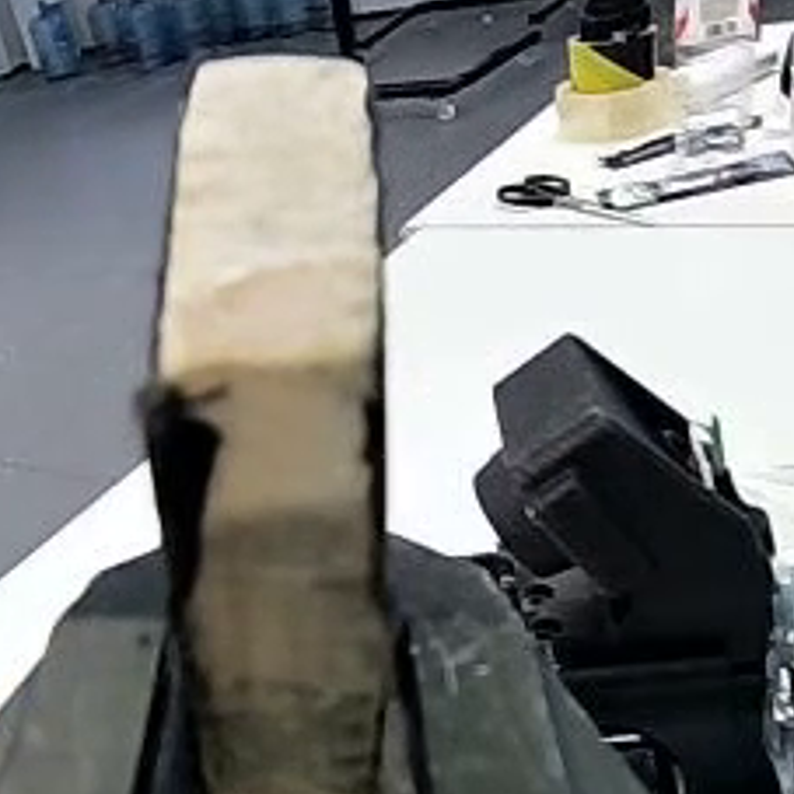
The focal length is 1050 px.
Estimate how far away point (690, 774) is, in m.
0.206
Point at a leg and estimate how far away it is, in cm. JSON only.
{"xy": [267, 421], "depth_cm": 6.3}
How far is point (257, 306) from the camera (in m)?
0.064
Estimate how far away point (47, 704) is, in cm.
7.0
